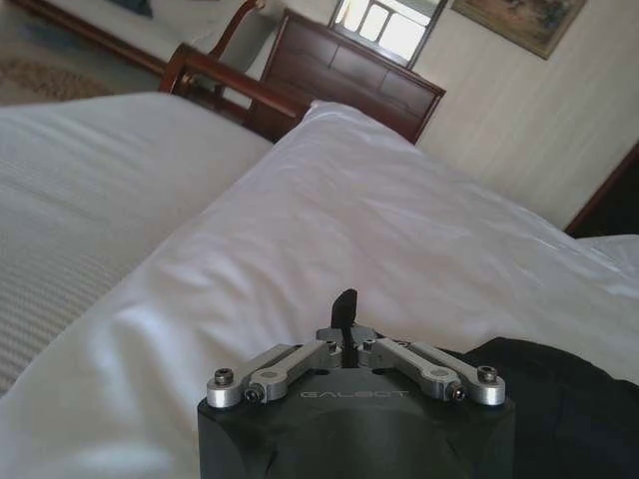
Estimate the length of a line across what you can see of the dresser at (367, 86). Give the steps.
Physical size ≈ 113.8 cm
Endpoints: (274, 46), (431, 115)
Size in the image = √((431 - 274)² + (115 - 46)²) = 171 px
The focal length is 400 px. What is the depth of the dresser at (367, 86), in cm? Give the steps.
Depth = focal length × physical size / size in the image = 400 × 113.8 / 171 = 266.2 cm
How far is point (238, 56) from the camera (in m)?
2.61
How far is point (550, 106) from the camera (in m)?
2.97
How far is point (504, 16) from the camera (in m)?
2.76
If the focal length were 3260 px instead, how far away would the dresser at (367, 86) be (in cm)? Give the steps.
Depth = focal length × physical size / size in the image = 3260 × 113.8 / 171 = 2169.5 cm
